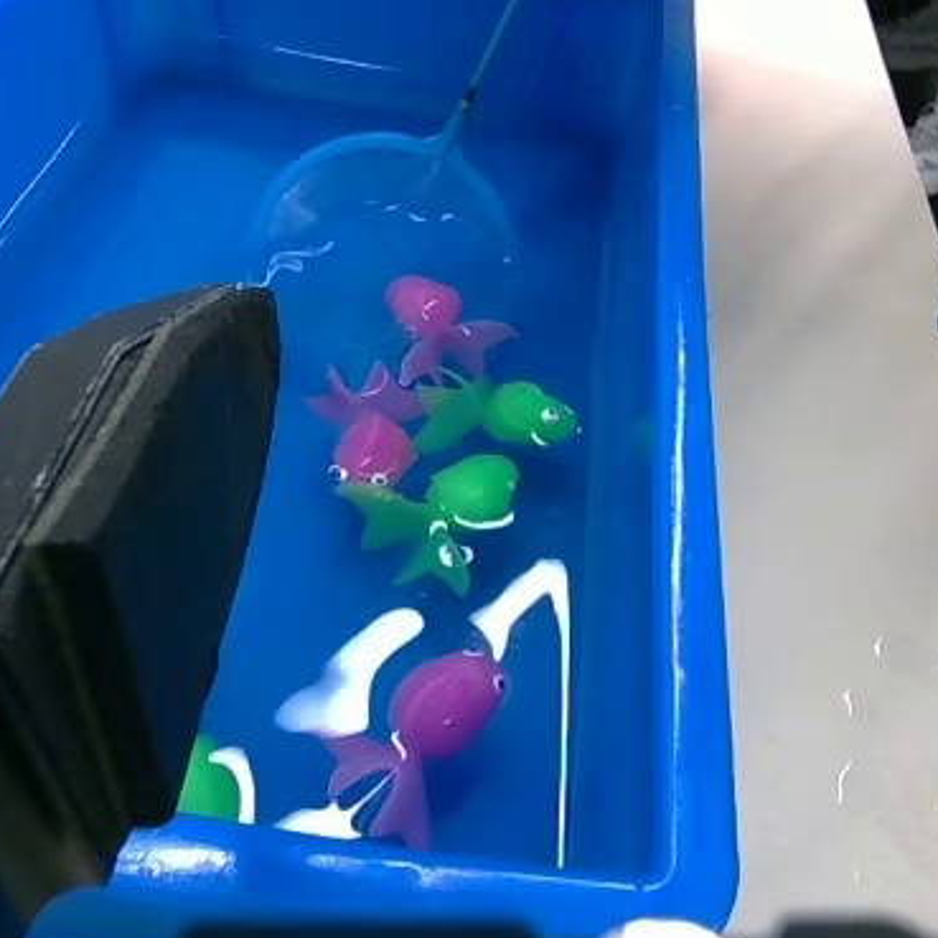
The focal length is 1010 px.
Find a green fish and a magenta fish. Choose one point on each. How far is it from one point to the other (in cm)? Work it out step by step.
Green fish: pixel (474, 491), depth ~ 23.2 cm
Magenta fish: pixel (377, 451), depth ~ 23.6 cm
Difference across the image ~ 2.5 cm
Depth difference = 23.6 - 23.2 = 0.4 cm
Distance = sqrt(difference across the image**2 + depth difference**2) = sqrt(2.5**2 + 0.4**2) = 2.5 cm
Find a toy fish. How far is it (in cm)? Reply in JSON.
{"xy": [451, 695], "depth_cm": 19.4}
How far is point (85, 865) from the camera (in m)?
0.07
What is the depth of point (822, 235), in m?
0.37
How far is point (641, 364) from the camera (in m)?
0.21
